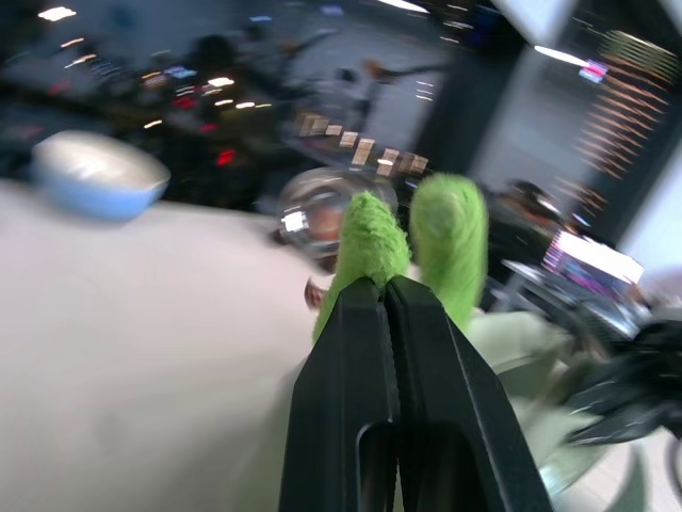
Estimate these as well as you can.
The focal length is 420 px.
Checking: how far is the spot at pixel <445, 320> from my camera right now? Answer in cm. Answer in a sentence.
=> Along the camera's viewing axis, the spot at pixel <445, 320> is 7.3 cm out.
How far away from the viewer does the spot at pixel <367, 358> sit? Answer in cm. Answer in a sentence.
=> From where the picture was taken, the spot at pixel <367, 358> is about 6.5 cm away.
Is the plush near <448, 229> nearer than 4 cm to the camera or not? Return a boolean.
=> false
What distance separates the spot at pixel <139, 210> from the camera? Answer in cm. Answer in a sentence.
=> The z-distance from the camera to the spot at pixel <139, 210> is 52.0 cm.
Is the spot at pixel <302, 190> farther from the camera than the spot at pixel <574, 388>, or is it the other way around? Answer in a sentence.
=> Of the spot at pixel <302, 190> and the spot at pixel <574, 388>, the one with the larger depth is the spot at pixel <302, 190>.
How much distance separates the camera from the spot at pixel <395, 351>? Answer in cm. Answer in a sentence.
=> The camera sees the spot at pixel <395, 351> at a depth of 7.0 cm.
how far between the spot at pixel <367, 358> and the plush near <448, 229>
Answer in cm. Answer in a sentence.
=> The plush near <448, 229> lies at a distance from the spot at pixel <367, 358> of about 5.0 cm.
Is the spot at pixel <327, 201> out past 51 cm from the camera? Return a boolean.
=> true
